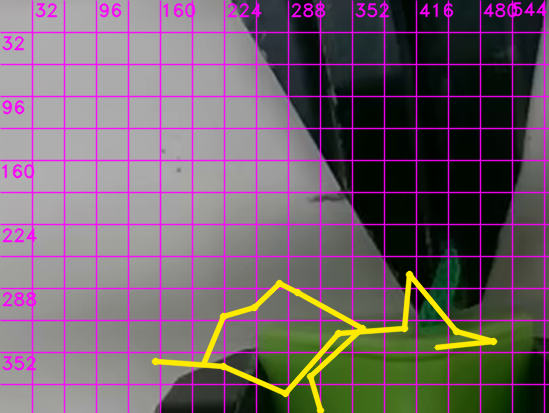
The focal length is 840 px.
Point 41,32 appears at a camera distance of eleven centimetres.
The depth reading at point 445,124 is nine centimetres.
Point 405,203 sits nine centimetres from the camera.
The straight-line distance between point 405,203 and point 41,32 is five centimetres.
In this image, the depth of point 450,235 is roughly nine centimetres.
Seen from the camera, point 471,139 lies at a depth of nine centimetres.
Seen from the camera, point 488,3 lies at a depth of eight centimetres.
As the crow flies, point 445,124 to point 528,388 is three centimetres.
